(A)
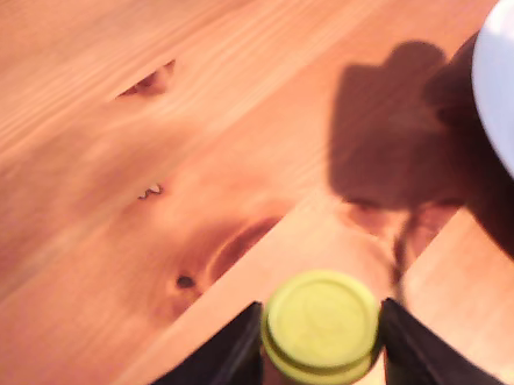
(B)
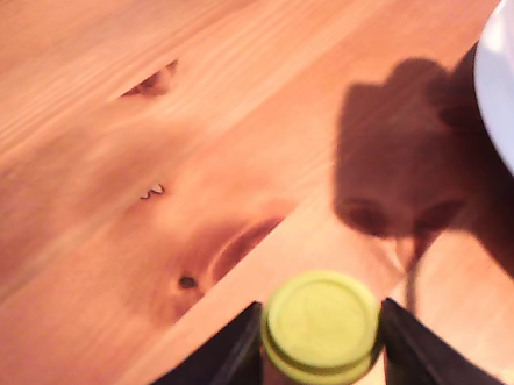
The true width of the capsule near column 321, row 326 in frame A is 28 mm.
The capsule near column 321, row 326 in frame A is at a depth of 122 mm.
